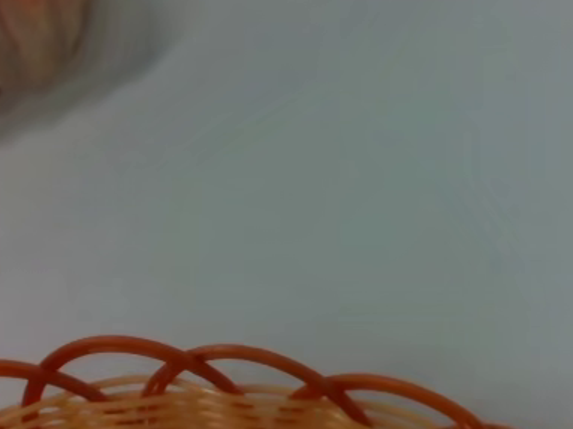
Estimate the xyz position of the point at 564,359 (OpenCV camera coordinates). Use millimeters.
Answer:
(68, 36, 218)

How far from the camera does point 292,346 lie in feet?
0.769

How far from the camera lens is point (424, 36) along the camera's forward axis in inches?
10.27

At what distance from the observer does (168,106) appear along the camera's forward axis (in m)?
0.271

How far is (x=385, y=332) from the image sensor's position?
23.0 centimetres

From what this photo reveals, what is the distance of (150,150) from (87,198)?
22 mm

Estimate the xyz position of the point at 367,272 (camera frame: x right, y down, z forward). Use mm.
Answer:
(21, 15, 238)

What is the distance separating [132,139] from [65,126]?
0.022 metres

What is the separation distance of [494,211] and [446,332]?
1.39 inches

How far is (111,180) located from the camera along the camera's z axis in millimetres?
266

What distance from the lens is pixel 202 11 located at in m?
0.281

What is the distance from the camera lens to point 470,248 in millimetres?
234

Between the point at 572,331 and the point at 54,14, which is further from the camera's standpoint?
the point at 54,14

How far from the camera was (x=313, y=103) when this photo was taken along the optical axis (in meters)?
0.261

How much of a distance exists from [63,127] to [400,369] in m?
0.125

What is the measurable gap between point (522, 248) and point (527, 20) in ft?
0.226

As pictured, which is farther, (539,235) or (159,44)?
(159,44)

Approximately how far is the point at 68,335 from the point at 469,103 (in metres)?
0.127

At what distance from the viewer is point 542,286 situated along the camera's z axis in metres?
0.226

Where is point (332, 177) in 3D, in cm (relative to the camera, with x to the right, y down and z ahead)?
(1.3, -1.0, 25.0)
